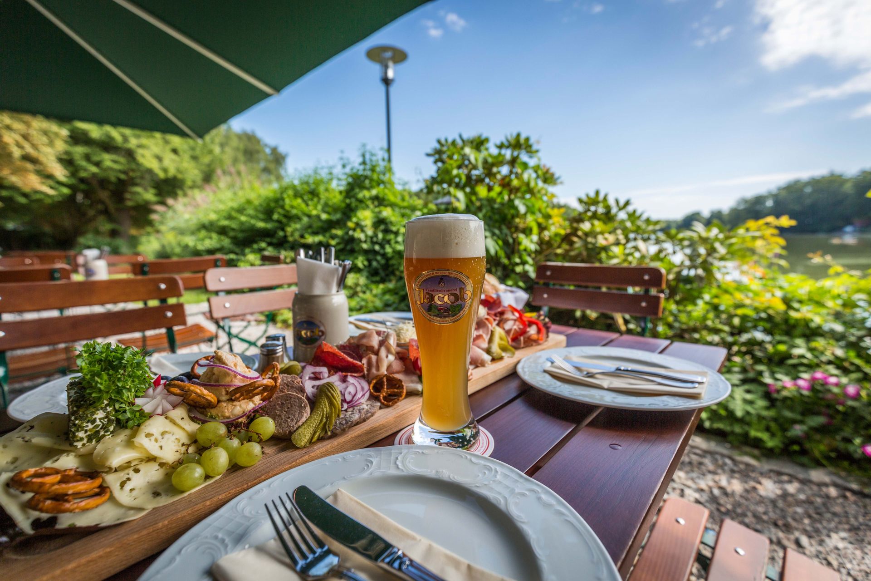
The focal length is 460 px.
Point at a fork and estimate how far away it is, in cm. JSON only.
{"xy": [619, 373], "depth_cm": 58.2}
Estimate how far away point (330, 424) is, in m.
0.455
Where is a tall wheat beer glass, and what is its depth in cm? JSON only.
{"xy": [445, 319], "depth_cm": 47.2}
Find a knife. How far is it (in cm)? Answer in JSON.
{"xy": [638, 371], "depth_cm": 57.9}
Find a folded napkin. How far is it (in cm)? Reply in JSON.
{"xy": [628, 381], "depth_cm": 56.0}
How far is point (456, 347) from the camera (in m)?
0.481
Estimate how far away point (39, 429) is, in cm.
36.8
